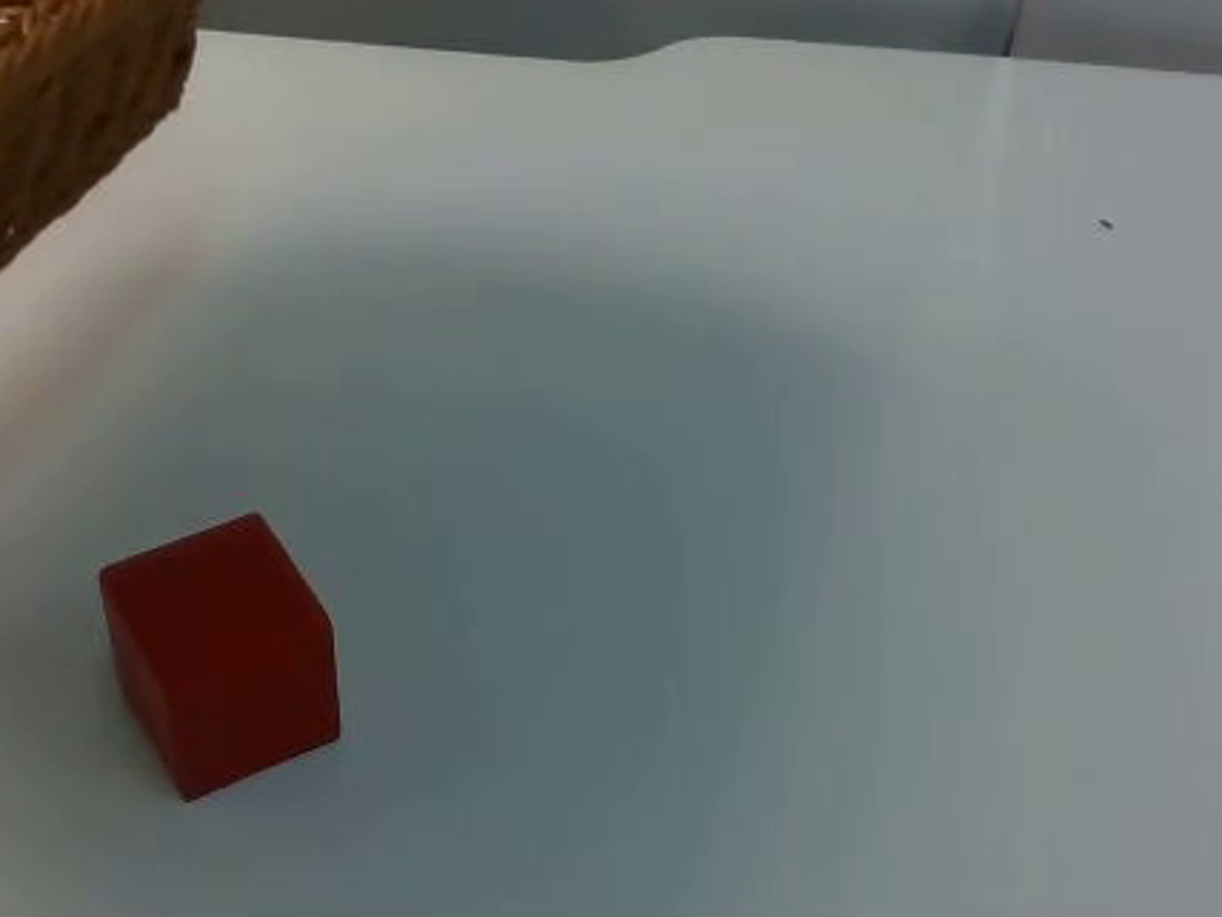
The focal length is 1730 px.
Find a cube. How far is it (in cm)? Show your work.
Pixel: (224, 655)
Edge pixels: (179, 542), (272, 766)
Span in the image = √((272 - 179)² + (766 - 542)²) = 243 px
Actual span ≈ 6.9 cm
Distance from the camera = focal length × actual span / span in the image = 1730 × 6.9 / 243 = 49.1 cm
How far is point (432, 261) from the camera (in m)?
0.66
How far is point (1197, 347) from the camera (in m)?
0.63
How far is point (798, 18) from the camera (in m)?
0.79
